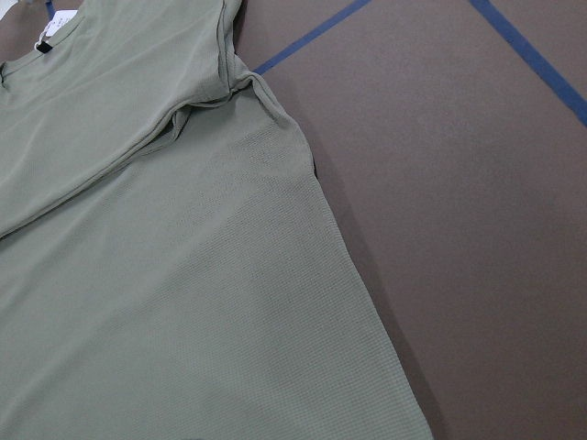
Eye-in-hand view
1. Order point column 62, row 38 and point column 228, row 122 by distance to the camera: which is closest?
point column 228, row 122
2. Which one is more distant from the lens: point column 525, row 372 or point column 57, row 176?
point column 57, row 176
3. dist point column 525, row 372 to point column 459, row 218?
about 92 mm
